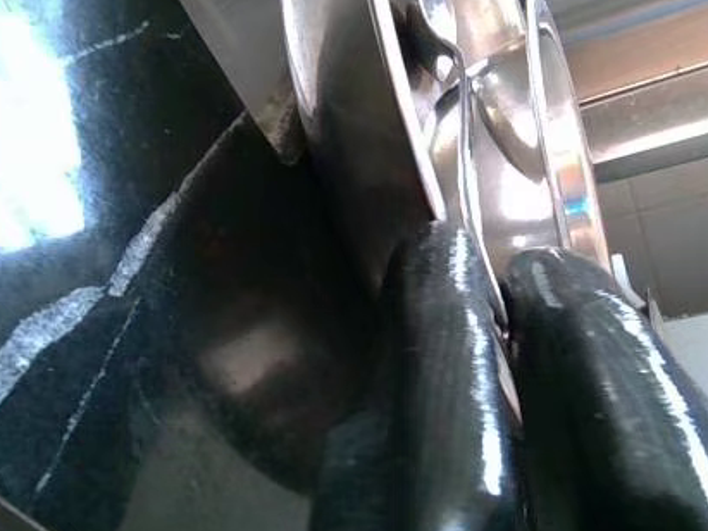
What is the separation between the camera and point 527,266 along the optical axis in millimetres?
88

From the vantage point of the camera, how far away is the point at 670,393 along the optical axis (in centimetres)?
6.1

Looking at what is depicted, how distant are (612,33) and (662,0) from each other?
28 millimetres

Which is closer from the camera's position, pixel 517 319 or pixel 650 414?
pixel 650 414

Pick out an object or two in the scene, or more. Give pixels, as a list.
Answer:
- steel plate (352, 56)

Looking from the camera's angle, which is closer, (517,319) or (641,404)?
(641,404)

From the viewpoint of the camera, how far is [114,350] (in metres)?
0.079

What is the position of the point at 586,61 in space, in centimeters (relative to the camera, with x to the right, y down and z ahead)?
(11.9, -10.4, 34.7)

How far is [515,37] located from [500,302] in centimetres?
15.5

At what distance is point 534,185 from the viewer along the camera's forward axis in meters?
0.185

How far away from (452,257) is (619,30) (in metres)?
0.307

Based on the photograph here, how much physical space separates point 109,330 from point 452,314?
0.038 meters

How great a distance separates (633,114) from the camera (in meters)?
0.353

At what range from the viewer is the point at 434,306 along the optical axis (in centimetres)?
7.2

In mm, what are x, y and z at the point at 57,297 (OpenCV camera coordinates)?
(-31, 3, 75)

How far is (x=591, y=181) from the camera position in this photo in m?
0.272

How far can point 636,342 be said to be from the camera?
0.067 m
